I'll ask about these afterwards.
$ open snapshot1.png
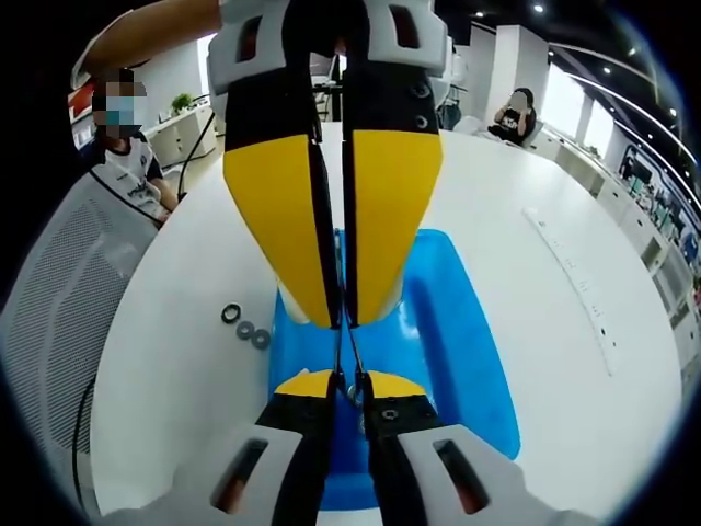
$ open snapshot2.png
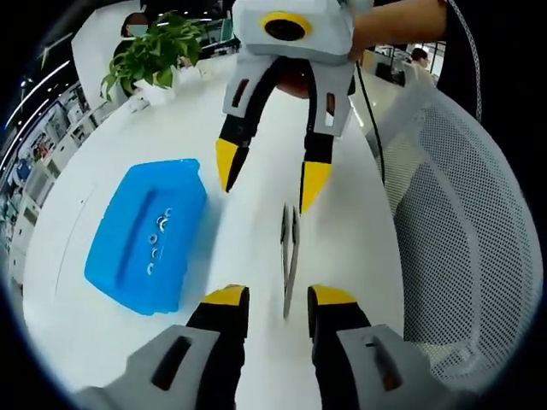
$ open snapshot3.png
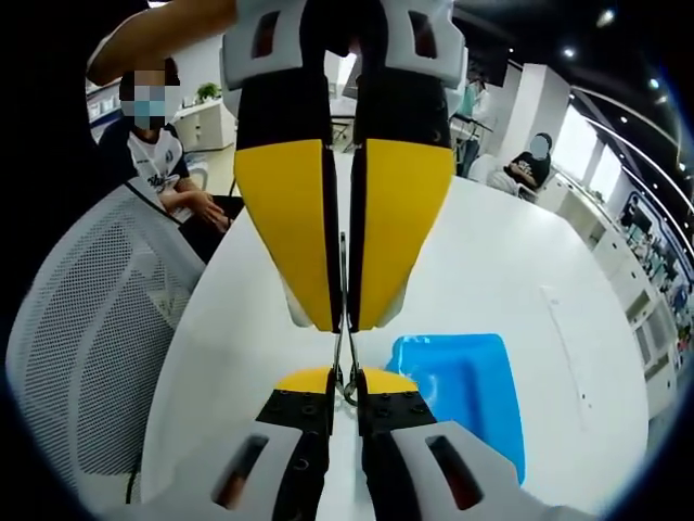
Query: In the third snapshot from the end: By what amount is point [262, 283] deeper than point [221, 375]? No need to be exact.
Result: 6 cm
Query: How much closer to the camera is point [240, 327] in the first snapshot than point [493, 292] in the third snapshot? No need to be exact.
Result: 14 cm
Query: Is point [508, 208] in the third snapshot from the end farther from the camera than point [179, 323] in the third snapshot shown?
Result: yes
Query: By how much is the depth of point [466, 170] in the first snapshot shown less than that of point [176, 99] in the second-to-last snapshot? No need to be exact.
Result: 8 cm
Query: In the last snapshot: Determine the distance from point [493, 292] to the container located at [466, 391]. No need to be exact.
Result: 17 cm
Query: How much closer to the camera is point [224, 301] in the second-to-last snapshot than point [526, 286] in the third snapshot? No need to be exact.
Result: 25 cm
